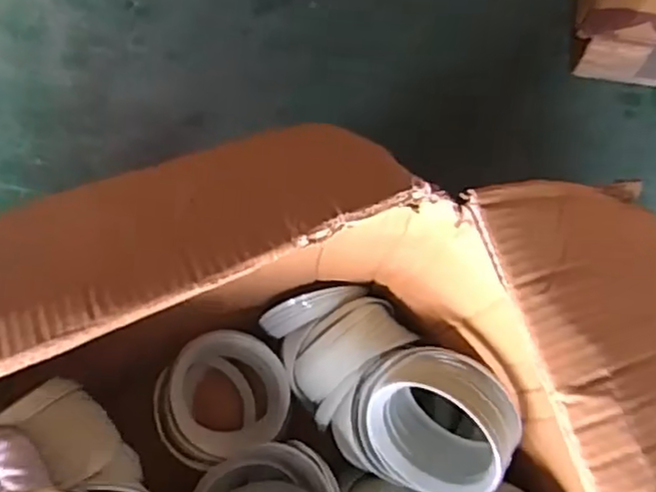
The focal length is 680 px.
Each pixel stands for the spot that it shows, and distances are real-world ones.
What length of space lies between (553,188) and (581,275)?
0.066 m

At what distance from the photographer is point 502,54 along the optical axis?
1097 millimetres

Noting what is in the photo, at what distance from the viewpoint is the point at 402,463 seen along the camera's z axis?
1.859 feet

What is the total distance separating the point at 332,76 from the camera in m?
1.139

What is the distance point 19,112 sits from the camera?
1135mm

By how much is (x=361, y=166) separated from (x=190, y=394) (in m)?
0.332

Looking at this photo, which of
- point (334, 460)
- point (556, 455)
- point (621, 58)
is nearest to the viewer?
point (556, 455)

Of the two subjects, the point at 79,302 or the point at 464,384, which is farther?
the point at 464,384

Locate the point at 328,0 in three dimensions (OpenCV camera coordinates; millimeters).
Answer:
(1, -405, 1145)

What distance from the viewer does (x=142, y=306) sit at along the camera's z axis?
0.404 metres

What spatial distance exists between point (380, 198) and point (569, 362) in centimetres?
15.2

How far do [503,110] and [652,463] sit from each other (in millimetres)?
780

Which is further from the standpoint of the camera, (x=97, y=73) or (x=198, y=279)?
(x=97, y=73)

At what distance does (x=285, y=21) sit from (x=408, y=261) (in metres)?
0.720

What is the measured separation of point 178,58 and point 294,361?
684 mm

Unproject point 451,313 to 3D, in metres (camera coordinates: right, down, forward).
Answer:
(0.105, 0.058, 0.576)

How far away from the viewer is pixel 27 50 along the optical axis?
1.141 m

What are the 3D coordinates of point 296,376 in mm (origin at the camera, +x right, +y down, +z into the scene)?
(-30, 125, 648)

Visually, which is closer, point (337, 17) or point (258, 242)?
point (258, 242)

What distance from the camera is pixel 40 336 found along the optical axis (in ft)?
1.300

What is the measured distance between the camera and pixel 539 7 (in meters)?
1.089

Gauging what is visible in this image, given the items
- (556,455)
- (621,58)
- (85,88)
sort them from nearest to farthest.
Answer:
(556,455)
(621,58)
(85,88)

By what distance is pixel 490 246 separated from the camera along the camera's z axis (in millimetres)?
428
